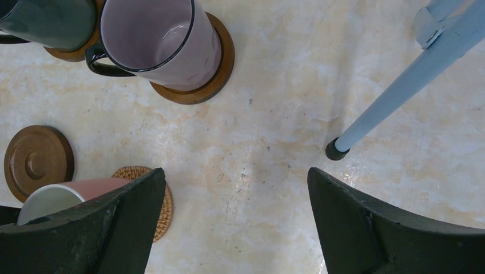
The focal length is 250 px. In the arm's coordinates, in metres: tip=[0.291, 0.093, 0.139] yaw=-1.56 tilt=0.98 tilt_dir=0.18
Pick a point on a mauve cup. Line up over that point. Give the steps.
Mauve cup: pixel (163, 39)
Where the gripper would land: (264, 167)
Gap right in the image ~ -0.113 m
Gap up in the image ~ 0.145 m
Image right, in the arm's axes = (cos(yaw), sin(yaw)) = (cos(-1.56), sin(-1.56)) = (0.011, -1.000)
Image up, in the arm's axes = (-sin(yaw), cos(yaw)) = (1.000, 0.011)
Move = gap right * image right + gap up * image up = -0.113 * (0.011, -1.000) + 0.145 * (1.000, 0.011) = (0.144, 0.115) m
Target = tip + move = (0.291, 0.093) + (0.144, 0.115) = (0.435, 0.208) m
Length of the move = sqrt(0.144**2 + 0.115**2) = 0.184 m
Lined up already (within 0.02 m)? 0.184 >= 0.02, so no
